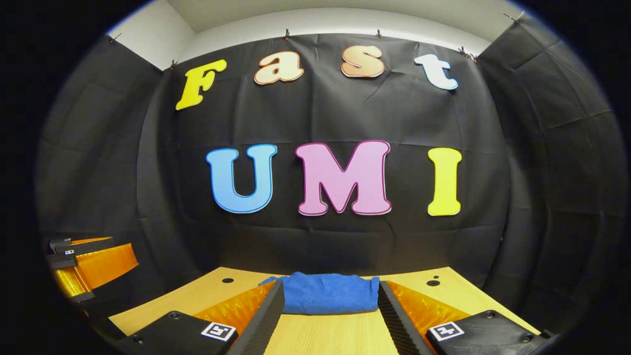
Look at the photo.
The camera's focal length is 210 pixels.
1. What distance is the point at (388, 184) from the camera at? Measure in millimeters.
About 704 millimeters.
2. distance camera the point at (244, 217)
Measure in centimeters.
About 78.7 centimeters.
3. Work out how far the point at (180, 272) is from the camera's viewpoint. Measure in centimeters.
About 75.9 centimeters.
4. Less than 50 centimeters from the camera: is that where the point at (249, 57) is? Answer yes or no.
No.
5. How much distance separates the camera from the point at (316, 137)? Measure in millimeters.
About 750 millimeters.
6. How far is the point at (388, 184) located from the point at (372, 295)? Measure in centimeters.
About 45.5 centimeters.
